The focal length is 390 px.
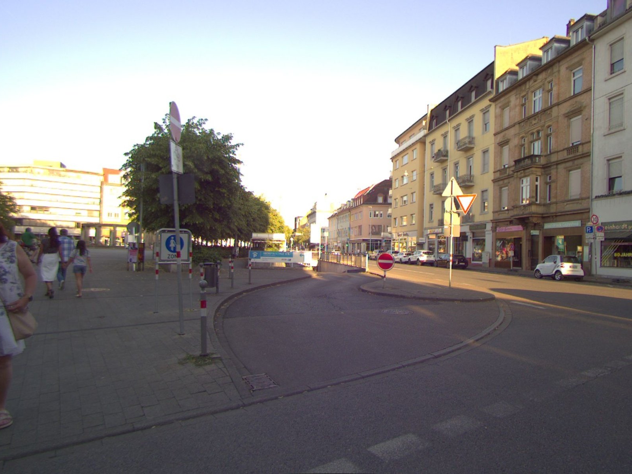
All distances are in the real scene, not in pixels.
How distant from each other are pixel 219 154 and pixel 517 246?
1096 inches

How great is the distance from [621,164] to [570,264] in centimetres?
708

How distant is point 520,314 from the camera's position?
30.9ft

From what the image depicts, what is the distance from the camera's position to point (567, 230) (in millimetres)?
27757

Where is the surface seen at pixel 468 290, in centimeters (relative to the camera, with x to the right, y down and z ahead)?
(511, 174, 1282)

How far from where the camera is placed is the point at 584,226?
2377 centimetres

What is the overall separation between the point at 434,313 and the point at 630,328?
3.84 m

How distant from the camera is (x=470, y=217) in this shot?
4077 centimetres

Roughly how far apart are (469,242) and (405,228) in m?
18.2

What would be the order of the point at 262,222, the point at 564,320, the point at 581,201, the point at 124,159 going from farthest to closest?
the point at 262,222, the point at 581,201, the point at 124,159, the point at 564,320

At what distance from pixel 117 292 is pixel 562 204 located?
29.8 metres

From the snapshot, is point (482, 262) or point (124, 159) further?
point (482, 262)

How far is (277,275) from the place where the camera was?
58.8 feet

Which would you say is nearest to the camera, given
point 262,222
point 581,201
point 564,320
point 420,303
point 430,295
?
point 564,320

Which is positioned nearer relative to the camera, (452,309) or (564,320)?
(564,320)

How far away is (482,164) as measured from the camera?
39410 mm

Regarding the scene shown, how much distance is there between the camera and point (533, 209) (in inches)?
1196

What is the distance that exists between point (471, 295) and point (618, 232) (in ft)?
57.6

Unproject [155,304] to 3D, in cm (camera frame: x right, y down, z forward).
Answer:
(-358, 146, 886)

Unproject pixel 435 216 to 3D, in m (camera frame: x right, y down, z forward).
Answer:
(15.34, -2.52, 49.19)

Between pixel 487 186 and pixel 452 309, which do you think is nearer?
pixel 452 309

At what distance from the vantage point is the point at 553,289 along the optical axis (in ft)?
47.5

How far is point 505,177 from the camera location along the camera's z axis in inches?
1387
